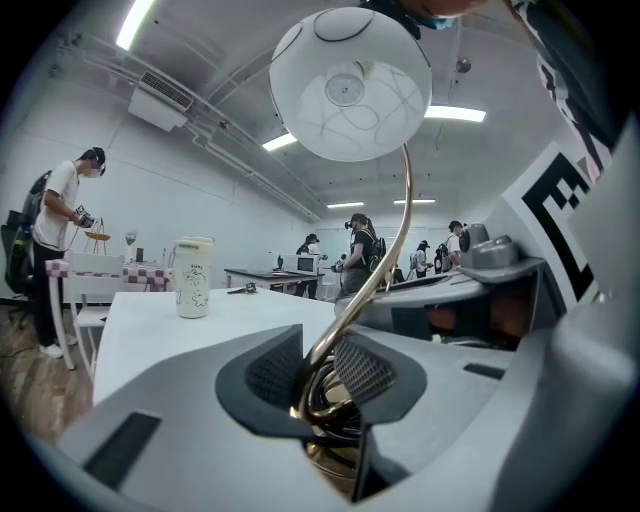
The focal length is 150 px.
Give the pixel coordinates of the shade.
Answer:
(350, 84)

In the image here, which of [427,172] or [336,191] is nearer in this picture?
[427,172]

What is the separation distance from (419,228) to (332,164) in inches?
140.15

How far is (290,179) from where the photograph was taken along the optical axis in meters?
4.47

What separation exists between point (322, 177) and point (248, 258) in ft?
10.66

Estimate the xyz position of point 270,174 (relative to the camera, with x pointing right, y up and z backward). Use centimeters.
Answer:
(-129.0, 211.5, -367.7)

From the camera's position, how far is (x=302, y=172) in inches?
165.54

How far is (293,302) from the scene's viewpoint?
1.775 ft

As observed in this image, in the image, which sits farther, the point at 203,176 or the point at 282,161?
the point at 282,161

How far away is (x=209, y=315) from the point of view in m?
0.30

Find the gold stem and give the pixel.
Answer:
(400, 237)

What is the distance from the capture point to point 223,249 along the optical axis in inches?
112.87

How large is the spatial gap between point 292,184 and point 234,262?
9.908ft

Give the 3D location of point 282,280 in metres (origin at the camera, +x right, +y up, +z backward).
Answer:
(-0.374, -0.284, -1.522)

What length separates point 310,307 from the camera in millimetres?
486

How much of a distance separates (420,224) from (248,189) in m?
5.36

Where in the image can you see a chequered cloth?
(56,269)

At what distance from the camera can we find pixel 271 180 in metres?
3.76

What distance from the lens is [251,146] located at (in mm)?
2650

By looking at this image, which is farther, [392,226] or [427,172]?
[392,226]

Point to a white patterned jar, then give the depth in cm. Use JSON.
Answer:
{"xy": [193, 277], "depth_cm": 26.2}
